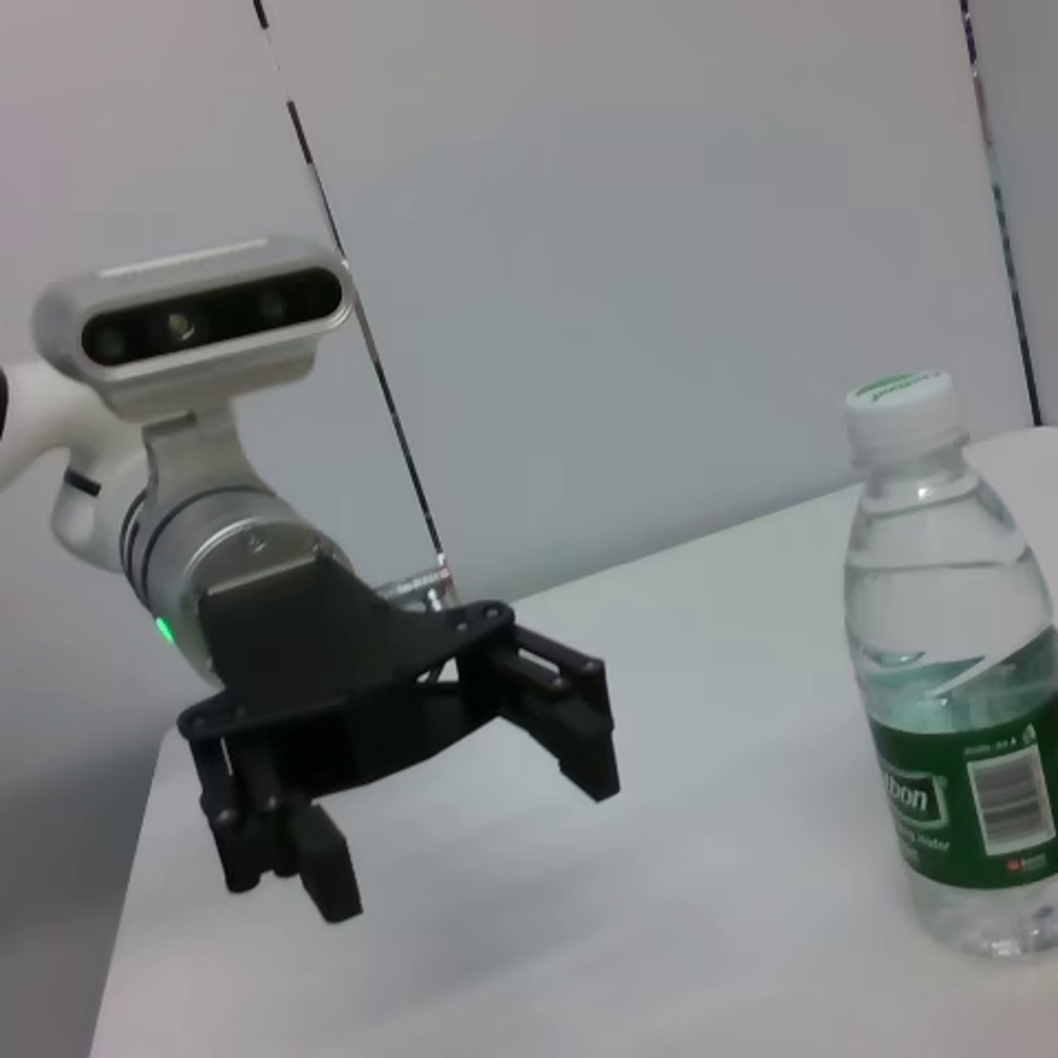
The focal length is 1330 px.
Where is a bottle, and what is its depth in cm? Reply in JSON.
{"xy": [953, 640], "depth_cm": 37.4}
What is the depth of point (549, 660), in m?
0.373
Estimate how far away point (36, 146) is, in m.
0.739
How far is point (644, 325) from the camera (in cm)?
82.7
